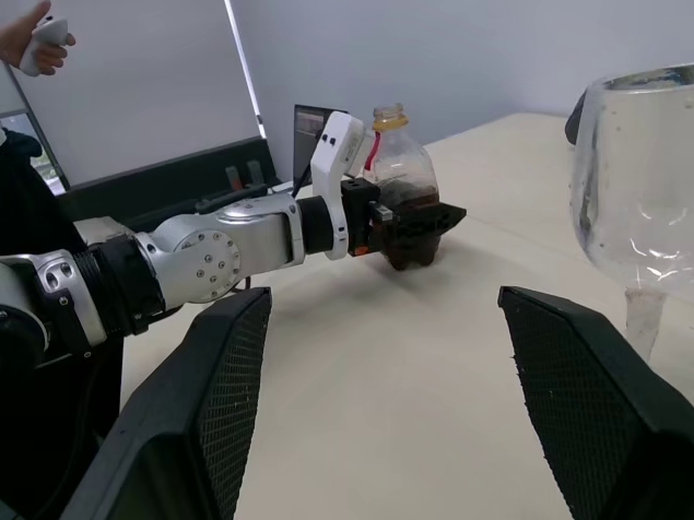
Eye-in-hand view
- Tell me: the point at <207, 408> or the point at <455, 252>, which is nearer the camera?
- The point at <207, 408>.
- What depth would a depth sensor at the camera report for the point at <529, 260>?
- 0.394 m.
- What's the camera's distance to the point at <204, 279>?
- 0.310 m.
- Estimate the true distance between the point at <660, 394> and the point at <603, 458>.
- 0.013 m.
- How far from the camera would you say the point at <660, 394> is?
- 0.061 m.
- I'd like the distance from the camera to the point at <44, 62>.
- 0.756 m.
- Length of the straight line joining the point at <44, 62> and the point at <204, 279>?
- 0.727 m.
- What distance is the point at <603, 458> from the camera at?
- 0.065 m.
